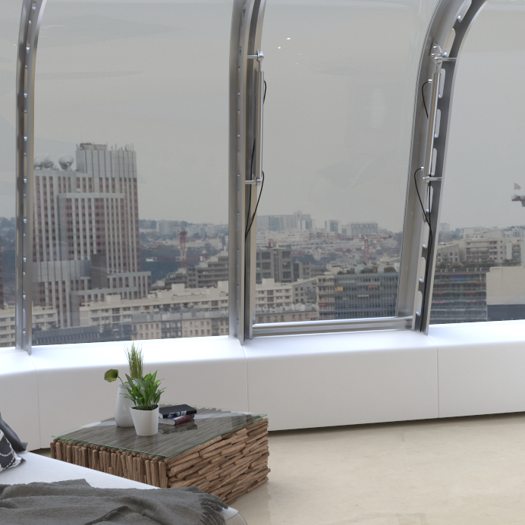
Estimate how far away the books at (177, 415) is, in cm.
412.9
